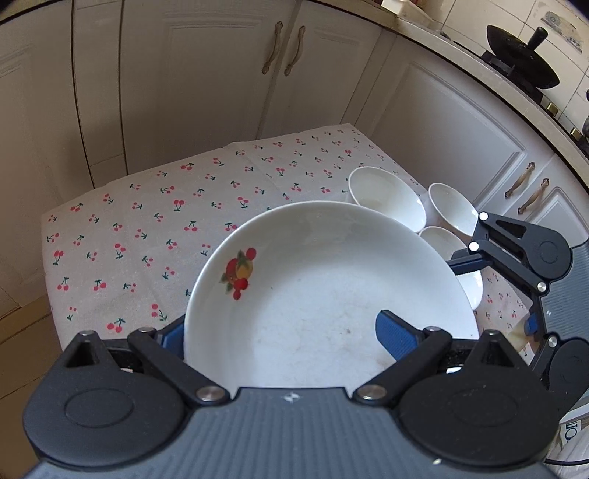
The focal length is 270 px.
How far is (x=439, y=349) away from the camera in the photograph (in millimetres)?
78

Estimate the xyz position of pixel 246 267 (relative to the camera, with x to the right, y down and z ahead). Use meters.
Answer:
(-0.025, 0.011, 0.150)

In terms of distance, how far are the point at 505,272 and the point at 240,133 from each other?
2.217ft

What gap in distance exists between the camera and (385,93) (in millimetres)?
752

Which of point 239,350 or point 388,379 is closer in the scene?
point 388,379

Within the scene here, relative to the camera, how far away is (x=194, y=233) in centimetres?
27.0

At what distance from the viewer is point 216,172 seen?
1.078ft

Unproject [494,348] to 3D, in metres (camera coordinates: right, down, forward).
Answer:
(0.073, 0.036, 0.074)

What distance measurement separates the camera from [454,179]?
715 mm

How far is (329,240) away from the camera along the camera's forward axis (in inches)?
6.96

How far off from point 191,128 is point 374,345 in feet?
1.927

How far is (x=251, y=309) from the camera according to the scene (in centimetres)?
15.1

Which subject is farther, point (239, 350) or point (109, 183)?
point (109, 183)

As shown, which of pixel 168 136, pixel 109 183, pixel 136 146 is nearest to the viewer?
pixel 109 183

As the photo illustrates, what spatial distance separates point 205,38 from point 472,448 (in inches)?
23.63

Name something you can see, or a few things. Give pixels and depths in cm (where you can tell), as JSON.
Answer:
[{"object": "black wok", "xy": [522, 55]}, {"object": "cherry-print tablecloth", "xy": [147, 228], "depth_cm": 25.5}]

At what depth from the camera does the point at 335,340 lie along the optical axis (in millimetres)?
156

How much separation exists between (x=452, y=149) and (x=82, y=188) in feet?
3.168
